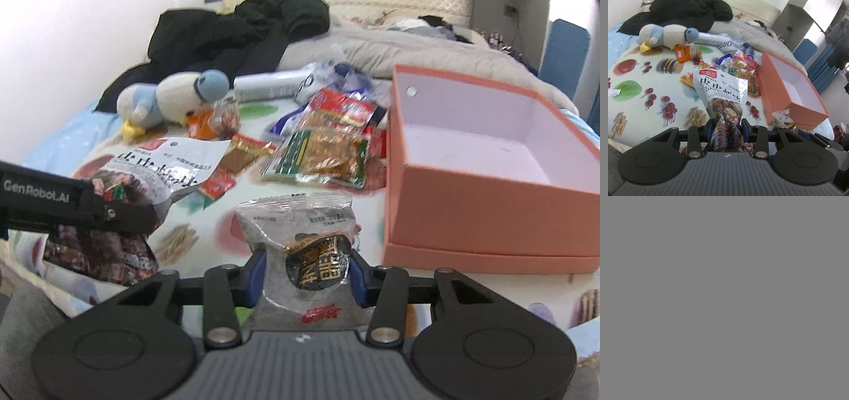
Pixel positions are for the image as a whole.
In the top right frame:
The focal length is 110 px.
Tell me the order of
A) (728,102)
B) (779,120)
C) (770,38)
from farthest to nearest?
(770,38), (779,120), (728,102)

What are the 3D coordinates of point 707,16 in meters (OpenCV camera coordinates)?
(-0.140, -0.518, 0.608)

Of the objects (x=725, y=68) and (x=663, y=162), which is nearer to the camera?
(x=663, y=162)

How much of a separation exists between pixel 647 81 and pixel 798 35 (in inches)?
88.21

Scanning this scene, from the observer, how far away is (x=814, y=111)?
30.0cm

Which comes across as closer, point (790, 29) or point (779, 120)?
point (779, 120)

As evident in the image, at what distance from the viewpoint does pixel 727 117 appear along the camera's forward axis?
0.420 feet

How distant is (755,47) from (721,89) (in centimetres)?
71.5

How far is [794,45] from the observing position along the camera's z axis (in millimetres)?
1665

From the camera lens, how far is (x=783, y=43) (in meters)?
1.801

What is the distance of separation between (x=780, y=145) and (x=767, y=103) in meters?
0.324

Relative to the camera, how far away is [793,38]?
65.96 inches

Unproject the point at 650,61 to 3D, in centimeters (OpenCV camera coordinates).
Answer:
(-28.5, -12.3, 33.2)

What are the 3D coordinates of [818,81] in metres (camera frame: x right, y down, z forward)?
(1.861, -0.278, 1.761)

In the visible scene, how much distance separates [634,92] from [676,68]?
0.175 metres

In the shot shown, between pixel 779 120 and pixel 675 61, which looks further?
pixel 675 61

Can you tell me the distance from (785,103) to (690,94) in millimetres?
274

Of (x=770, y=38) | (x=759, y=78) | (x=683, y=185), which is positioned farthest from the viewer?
(x=770, y=38)

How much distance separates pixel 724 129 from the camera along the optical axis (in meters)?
0.112

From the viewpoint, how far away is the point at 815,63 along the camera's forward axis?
1.834 metres

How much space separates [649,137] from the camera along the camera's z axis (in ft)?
0.615

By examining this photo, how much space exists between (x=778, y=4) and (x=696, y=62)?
82.18 inches

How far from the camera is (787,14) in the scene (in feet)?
4.853
